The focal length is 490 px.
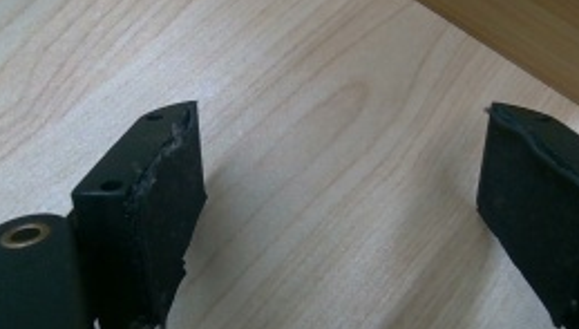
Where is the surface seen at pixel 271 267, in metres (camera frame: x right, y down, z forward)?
(-0.004, 0.021, 0.101)

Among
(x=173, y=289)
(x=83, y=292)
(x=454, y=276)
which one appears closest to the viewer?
(x=83, y=292)

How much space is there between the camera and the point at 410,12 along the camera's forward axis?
0.408 feet

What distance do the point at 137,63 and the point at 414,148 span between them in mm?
69

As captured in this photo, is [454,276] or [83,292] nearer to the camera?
[83,292]

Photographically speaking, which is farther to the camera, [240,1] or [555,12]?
[240,1]

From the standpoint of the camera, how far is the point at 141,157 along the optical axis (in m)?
0.071

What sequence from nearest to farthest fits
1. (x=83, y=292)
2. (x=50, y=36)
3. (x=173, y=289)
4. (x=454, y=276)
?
(x=83, y=292), (x=173, y=289), (x=454, y=276), (x=50, y=36)

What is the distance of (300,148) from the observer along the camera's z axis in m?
0.110

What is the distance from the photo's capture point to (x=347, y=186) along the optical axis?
10.7 cm

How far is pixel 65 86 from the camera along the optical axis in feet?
0.380

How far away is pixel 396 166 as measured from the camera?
10.9 cm

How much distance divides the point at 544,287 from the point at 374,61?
2.61 inches

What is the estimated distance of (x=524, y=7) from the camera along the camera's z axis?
0.105m

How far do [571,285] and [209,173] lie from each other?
0.072m

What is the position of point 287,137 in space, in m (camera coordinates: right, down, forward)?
(0.000, -0.006, 0.111)

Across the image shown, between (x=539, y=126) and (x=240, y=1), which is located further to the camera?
(x=240, y=1)

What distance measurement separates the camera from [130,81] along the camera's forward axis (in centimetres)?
11.6

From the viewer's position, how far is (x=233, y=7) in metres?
0.124

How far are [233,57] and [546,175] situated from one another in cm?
7.6

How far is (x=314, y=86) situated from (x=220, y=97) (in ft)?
0.073

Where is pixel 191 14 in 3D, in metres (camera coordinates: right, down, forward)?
(-0.025, -0.038, 0.123)
